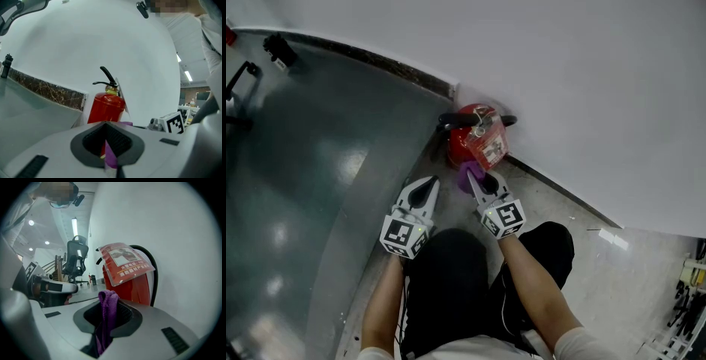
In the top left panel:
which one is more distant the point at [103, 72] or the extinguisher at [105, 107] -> point at [103, 72]
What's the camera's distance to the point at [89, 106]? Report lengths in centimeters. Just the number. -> 30.1
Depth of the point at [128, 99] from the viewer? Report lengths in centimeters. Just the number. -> 36.5
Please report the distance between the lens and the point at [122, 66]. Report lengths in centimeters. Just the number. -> 36.4
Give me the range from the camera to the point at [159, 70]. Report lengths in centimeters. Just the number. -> 45.1
